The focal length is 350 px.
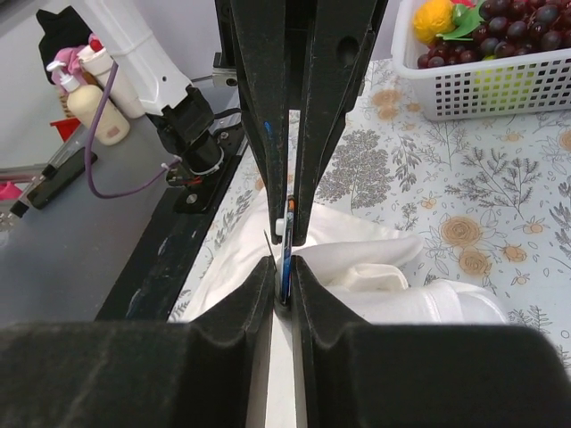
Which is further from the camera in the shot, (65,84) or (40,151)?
(40,151)

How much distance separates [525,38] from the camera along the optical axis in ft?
1.28

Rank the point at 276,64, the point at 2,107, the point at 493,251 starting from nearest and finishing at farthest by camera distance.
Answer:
the point at 276,64 → the point at 493,251 → the point at 2,107

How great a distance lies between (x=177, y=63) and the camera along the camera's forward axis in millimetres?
839

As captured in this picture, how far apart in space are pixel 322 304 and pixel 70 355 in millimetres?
67

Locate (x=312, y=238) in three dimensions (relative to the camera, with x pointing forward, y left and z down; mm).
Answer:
(435, -33, 25)

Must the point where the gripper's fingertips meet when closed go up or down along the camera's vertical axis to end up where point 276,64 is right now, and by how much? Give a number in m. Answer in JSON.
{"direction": "up", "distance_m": 0.075}

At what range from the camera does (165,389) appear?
37 mm

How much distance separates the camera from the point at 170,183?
62.1 cm

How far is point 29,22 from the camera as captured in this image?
1.88 meters

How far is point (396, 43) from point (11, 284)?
0.74 m

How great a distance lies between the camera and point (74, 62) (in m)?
0.74

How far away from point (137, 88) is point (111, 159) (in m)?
0.35

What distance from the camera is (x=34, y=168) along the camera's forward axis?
0.82 metres

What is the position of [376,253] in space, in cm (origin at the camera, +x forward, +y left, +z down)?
(37.5, -9.8, 3.8)

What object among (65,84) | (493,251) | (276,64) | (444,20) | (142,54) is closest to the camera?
(276,64)

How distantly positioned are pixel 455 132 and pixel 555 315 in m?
0.26

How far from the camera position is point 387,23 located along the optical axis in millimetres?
639

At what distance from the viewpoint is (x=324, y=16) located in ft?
0.39

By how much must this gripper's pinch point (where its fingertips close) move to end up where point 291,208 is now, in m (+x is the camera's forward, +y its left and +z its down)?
(-0.007, -0.004, -0.023)

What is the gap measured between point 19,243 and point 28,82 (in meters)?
1.67

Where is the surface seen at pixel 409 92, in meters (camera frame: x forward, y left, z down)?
(0.555, -0.198, -0.200)

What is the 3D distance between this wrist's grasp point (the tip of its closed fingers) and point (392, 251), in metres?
0.25

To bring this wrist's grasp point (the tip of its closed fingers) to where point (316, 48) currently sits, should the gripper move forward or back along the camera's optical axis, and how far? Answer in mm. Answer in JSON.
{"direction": "back", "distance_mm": 25}

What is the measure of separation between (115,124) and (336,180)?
0.56m

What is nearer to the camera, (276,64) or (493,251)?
(276,64)

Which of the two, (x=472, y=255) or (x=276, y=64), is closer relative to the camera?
(x=276, y=64)
